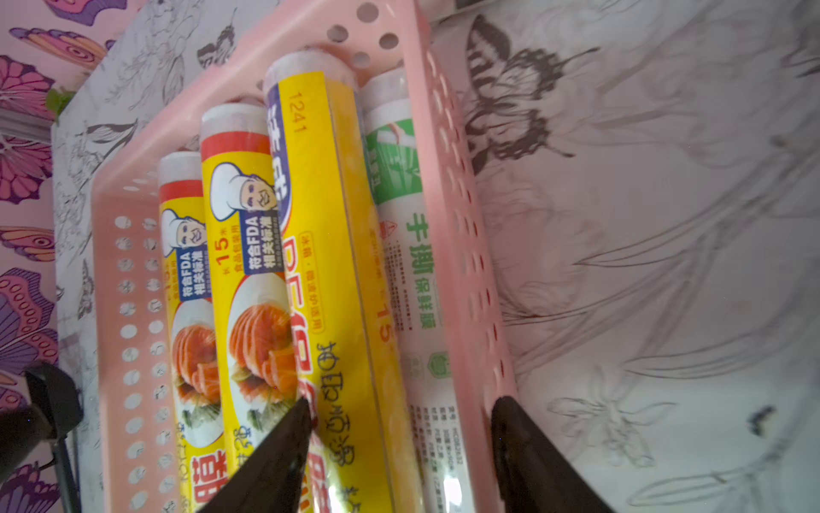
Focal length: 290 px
Relative to the gripper, is the pink basket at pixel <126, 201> on the left? Return JSON.
Answer:
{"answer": true}
Is the green label at pixel <391, 141> within a radius of 190 mm around the gripper fingertips? Return JSON.
Answer:
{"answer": true}
What's the vertical misalignment between the gripper heading and the pink basket, seen in the wrist cam in mm? Return JSON. Positive means down.
Answer:
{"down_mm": -28}
Tool tip moves 70 mm along its heading. Still short of the pink basket afterwards? Return JSON.
Answer:
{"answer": true}
